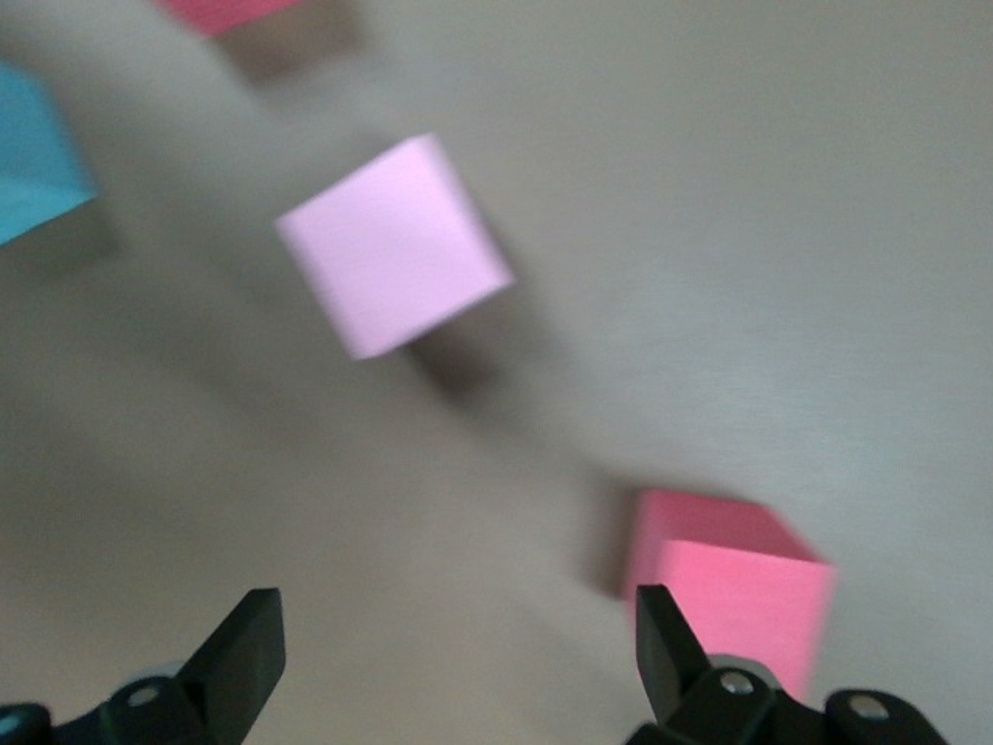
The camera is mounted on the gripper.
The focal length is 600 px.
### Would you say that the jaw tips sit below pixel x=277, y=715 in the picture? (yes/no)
No.

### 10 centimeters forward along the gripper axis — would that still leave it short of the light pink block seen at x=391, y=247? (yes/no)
no

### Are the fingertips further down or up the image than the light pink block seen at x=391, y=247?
In the image, the fingertips appear further down.

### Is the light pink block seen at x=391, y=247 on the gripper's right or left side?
Going by the photo, left.

